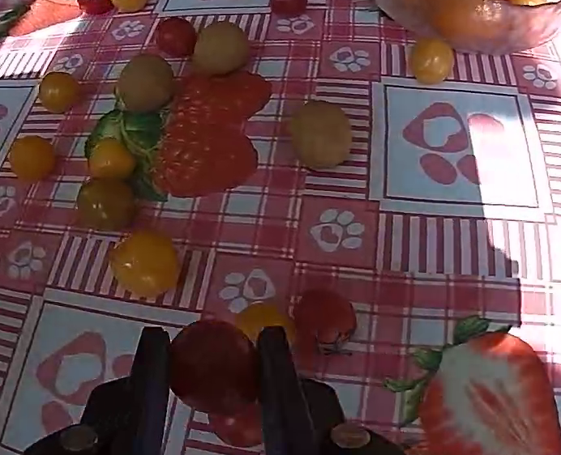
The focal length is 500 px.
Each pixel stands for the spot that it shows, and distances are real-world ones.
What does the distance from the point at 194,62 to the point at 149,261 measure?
0.108 meters

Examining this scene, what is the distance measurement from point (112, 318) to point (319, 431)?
0.119 meters

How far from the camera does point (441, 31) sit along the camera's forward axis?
205 millimetres

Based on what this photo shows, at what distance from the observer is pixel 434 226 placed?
0.600 feet

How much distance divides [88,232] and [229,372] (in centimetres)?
11.6

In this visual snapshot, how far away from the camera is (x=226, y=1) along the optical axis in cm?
26.6

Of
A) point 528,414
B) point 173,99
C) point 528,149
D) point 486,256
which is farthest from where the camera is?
point 173,99

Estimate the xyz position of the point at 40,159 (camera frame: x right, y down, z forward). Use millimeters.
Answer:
(-107, -31, 204)

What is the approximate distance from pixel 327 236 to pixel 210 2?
0.550ft

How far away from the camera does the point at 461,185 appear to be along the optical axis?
7.48 inches

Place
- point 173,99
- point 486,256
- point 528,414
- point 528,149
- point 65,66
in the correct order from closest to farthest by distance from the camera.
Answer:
1. point 528,414
2. point 486,256
3. point 528,149
4. point 173,99
5. point 65,66

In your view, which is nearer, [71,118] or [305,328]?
[305,328]

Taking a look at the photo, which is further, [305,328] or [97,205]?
[97,205]

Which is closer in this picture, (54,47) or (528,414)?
(528,414)

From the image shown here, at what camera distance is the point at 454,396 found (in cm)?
15.1

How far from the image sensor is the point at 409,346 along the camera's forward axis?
162 millimetres

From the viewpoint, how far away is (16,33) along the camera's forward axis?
0.918 ft

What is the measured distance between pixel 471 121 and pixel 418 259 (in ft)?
0.238

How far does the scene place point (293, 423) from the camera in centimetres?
8.0

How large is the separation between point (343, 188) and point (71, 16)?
216mm

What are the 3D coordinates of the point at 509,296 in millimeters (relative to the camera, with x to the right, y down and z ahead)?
(83, 25, 165)

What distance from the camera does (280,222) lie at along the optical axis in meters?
0.190

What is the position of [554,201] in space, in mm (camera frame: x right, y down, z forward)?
(112, -10, 181)
